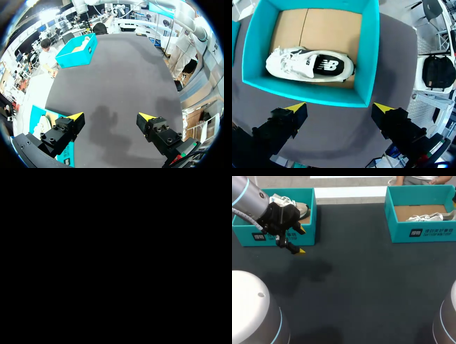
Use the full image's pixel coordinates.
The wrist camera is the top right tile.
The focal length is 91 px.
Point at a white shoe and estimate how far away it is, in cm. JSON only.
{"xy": [310, 65], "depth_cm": 19.1}
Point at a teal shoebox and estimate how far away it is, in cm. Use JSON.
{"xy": [368, 42], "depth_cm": 21.3}
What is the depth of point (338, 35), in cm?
29.7
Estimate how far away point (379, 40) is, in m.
0.31
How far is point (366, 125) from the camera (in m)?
0.34
